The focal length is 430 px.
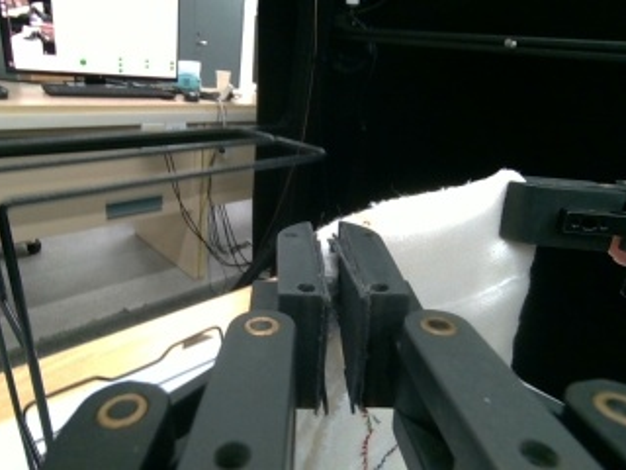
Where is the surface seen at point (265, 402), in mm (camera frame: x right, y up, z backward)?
(-6, -21, -53)

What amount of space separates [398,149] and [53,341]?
1296 millimetres

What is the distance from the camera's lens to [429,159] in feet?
4.390

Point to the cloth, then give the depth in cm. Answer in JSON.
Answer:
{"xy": [443, 253], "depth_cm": 16.6}

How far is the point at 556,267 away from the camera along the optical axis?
3.520 feet

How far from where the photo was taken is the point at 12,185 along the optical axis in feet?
3.910

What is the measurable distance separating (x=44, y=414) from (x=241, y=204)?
5.930 feet

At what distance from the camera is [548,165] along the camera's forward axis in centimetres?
109.0

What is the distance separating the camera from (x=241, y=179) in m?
1.785

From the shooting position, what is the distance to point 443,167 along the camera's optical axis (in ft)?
4.282

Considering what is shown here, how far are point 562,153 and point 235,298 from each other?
885mm

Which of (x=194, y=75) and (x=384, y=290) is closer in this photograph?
(x=384, y=290)

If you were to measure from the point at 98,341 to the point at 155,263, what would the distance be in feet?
4.824

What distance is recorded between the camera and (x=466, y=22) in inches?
45.69

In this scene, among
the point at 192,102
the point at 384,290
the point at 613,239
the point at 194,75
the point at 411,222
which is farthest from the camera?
the point at 194,75

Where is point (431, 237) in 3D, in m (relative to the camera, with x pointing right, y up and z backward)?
(0.043, -0.001, -0.161)

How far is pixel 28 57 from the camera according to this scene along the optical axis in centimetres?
137.5

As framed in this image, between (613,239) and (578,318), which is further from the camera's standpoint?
(578,318)
